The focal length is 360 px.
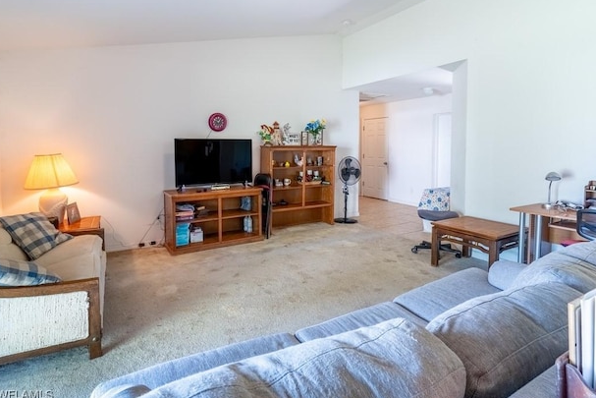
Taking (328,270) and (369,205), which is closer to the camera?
(328,270)

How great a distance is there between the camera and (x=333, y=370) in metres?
0.77

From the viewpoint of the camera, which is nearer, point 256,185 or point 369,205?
point 256,185

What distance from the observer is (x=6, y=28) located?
3100mm

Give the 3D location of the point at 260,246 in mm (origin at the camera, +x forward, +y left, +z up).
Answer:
(4634, 477, -603)

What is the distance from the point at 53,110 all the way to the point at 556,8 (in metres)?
5.12

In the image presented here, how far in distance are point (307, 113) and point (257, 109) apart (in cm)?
88

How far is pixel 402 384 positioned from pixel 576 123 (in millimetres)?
3463

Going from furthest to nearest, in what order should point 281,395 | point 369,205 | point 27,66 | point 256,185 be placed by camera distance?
point 369,205, point 256,185, point 27,66, point 281,395

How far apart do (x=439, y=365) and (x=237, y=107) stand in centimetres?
478

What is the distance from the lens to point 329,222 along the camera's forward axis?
588 centimetres

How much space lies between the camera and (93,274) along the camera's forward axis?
8.32ft

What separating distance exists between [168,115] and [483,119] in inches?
147

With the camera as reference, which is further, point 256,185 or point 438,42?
point 256,185

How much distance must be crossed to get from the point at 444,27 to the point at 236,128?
2940 millimetres

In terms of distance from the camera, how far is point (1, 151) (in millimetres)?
3738

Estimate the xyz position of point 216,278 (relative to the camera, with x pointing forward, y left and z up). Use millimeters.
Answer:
(3523, 792, -773)

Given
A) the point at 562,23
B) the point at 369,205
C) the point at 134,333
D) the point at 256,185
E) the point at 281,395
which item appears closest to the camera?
the point at 281,395

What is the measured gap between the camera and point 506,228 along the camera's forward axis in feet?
11.5

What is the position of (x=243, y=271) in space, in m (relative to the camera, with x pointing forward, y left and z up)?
(3.71, 0.56, -0.74)

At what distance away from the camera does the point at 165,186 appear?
4.69m

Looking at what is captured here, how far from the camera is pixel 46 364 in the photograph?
2.16 metres

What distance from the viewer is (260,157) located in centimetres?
545
